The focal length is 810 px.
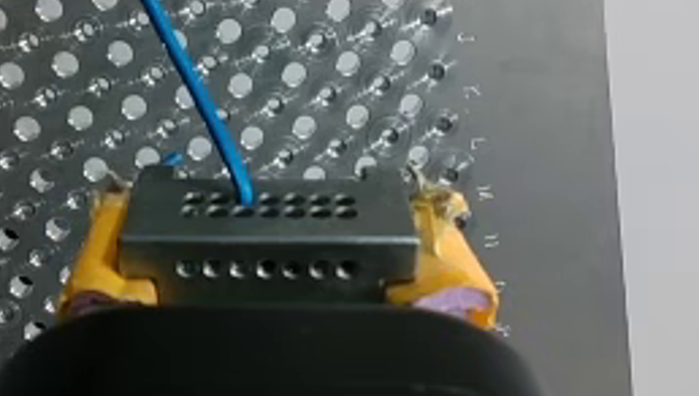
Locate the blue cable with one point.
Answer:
(174, 44)

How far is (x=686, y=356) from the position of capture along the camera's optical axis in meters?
0.39

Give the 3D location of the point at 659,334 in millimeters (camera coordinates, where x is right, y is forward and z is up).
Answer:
(139, 386, -62)

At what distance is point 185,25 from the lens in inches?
12.15

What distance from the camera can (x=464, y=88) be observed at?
330mm

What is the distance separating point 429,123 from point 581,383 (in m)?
0.14

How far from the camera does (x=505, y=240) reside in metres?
0.35

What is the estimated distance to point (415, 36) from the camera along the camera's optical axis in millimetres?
321

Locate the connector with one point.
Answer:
(264, 207)

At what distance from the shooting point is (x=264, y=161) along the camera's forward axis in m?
0.33

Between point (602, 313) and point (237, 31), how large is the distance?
19.9 cm

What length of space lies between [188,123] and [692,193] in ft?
0.71

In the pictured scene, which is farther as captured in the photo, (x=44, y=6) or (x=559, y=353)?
(x=559, y=353)

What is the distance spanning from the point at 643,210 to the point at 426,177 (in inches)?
3.83

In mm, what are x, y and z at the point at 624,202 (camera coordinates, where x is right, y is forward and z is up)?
(116, 361, -2)

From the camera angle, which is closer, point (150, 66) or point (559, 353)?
point (150, 66)

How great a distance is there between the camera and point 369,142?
333 millimetres

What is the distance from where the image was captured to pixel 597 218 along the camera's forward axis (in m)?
0.35
